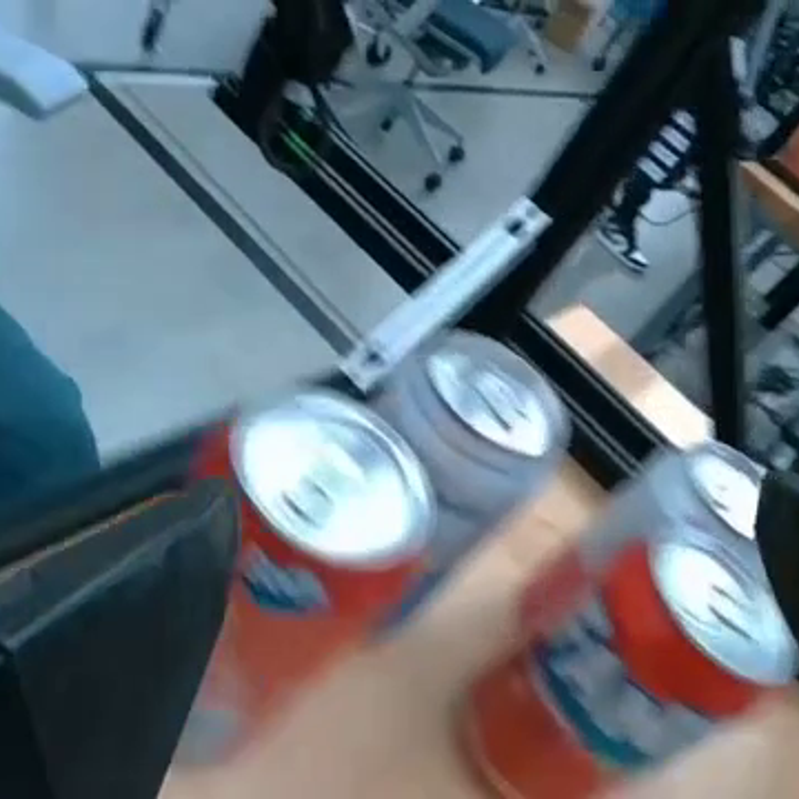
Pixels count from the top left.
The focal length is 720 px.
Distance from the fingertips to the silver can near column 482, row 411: 136 millimetres.
